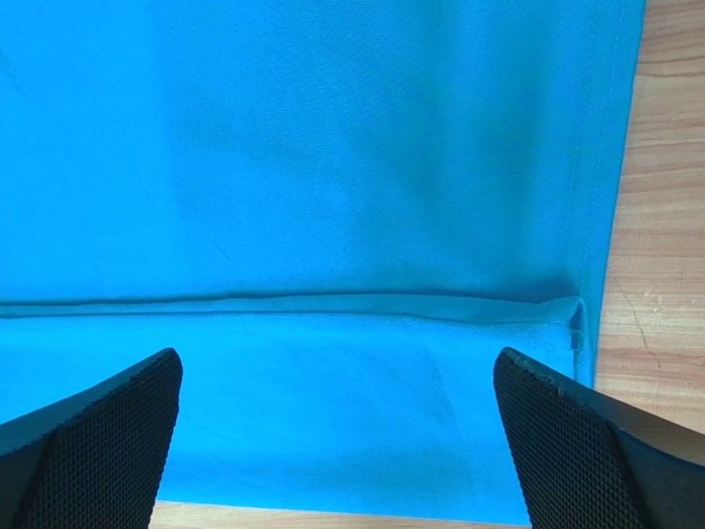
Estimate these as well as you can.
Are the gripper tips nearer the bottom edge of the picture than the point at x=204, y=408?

no

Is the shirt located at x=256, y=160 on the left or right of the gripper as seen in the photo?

left

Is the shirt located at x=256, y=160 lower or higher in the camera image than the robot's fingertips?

higher

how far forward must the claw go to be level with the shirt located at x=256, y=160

10.7 cm

